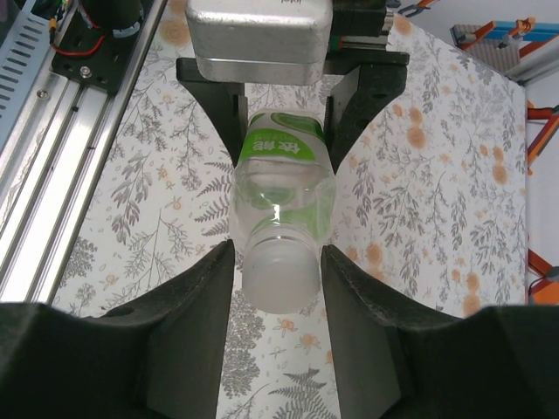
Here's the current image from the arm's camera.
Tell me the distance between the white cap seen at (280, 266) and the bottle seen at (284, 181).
approximately 52 millimeters

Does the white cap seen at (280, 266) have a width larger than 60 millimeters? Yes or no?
no

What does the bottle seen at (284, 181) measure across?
approximately 53 millimeters

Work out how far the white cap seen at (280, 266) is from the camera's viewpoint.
approximately 133 millimeters

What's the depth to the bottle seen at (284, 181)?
approximately 171 millimeters

